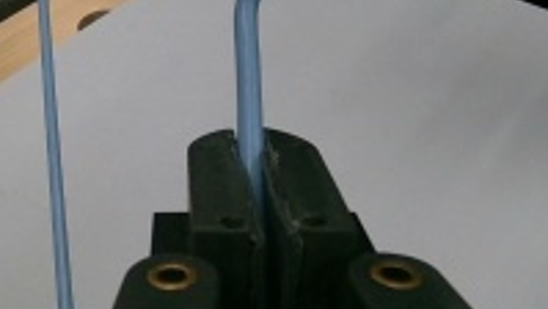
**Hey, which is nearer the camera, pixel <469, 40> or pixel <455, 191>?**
pixel <455, 191>

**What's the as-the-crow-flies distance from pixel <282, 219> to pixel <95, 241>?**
32.7 centimeters

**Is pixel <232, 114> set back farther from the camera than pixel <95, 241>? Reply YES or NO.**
YES

